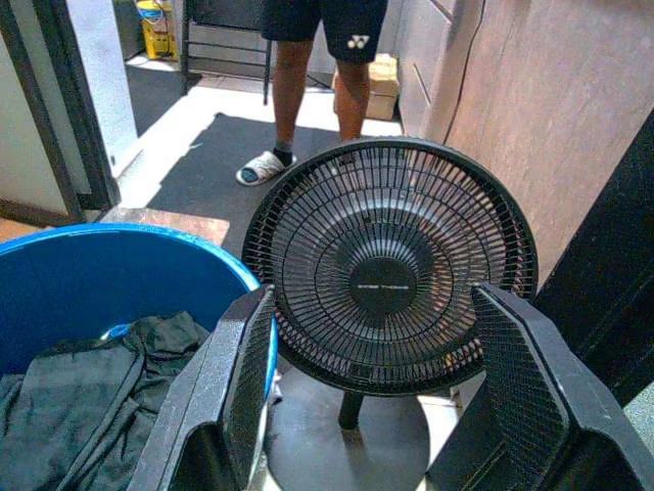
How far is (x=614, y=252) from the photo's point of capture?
1.191 ft

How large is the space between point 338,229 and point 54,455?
1.105ft

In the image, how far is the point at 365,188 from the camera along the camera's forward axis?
455 millimetres

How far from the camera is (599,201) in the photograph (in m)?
0.389

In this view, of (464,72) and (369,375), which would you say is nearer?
(369,375)

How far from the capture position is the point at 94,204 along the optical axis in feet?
4.069

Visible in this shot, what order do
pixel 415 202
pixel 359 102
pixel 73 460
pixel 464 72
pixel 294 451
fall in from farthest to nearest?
pixel 359 102 → pixel 464 72 → pixel 294 451 → pixel 415 202 → pixel 73 460

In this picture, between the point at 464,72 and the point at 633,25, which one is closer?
the point at 633,25

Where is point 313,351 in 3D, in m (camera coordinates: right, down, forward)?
(-0.020, 0.142, 0.551)

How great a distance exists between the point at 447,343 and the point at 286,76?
1.078m

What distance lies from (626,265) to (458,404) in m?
0.669

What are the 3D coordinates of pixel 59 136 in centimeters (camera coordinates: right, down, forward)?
(-68.6, -27.6, 105.4)

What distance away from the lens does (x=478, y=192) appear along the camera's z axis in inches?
17.48

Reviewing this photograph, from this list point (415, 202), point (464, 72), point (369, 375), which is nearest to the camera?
point (415, 202)

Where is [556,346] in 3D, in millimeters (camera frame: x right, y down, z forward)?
(44, 20, 81)

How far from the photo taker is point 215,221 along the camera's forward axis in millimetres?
1279

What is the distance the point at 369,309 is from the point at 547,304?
0.200 metres

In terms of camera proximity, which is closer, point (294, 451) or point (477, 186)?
point (477, 186)

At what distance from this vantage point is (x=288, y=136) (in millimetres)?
1493

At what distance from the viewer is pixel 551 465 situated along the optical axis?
7.4 centimetres

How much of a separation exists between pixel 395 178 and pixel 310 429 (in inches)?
23.81

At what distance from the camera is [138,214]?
126.4 centimetres

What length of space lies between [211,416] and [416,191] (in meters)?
0.408
